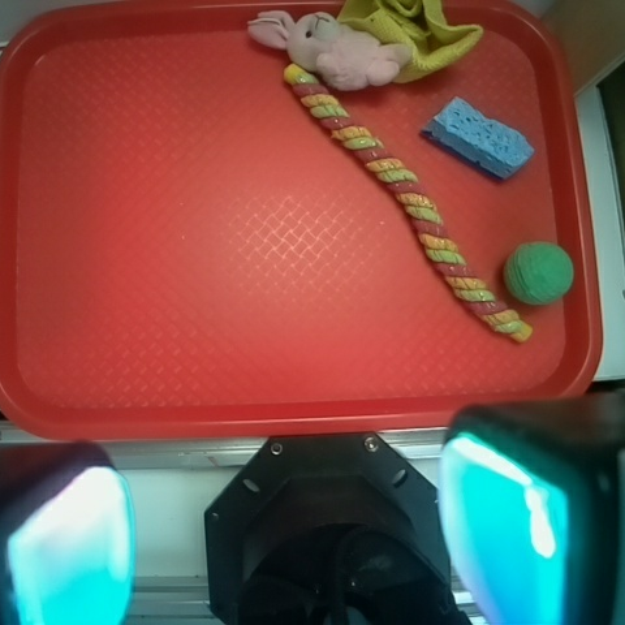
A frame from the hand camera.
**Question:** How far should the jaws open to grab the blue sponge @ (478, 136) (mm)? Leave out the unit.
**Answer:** 32

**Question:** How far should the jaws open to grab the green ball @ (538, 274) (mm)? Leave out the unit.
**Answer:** 42

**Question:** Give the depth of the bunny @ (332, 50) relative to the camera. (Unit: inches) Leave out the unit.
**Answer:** 11.1

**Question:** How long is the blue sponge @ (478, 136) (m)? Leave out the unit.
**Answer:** 0.068

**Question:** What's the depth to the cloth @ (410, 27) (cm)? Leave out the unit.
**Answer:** 28.1

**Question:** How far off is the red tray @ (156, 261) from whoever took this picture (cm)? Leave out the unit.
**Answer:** 29.0

